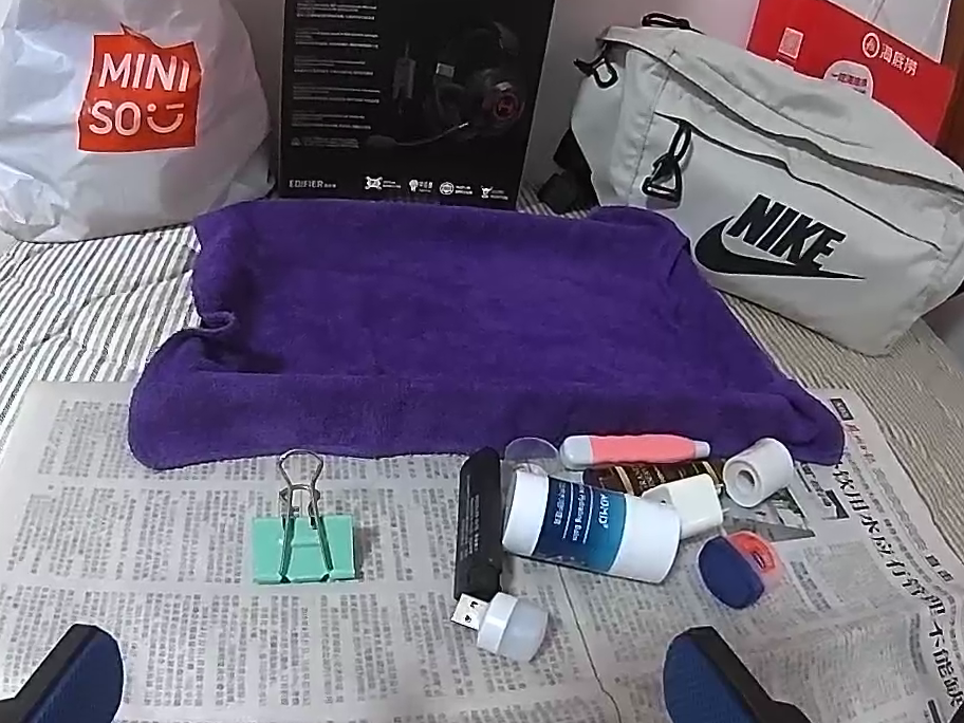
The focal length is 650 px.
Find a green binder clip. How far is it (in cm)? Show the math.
Location: (295, 549)
Edge pixels: (256, 518), (342, 514)
Apparent size = √((342 − 256)² + (518 − 514)²) = 86 px
Actual size ≈ 3.5 cm
Depth = focal length × actual size ÷ apparent size = 650 × 3.5 ÷ 86 = 26.5 cm
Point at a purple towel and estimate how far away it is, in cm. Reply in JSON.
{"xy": [359, 329], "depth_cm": 38.5}
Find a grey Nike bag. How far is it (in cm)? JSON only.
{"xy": [812, 205], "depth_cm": 40.7}
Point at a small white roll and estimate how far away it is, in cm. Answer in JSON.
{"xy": [759, 471], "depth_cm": 29.9}
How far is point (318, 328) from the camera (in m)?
0.384
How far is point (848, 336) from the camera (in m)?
0.450
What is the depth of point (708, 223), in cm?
44.8
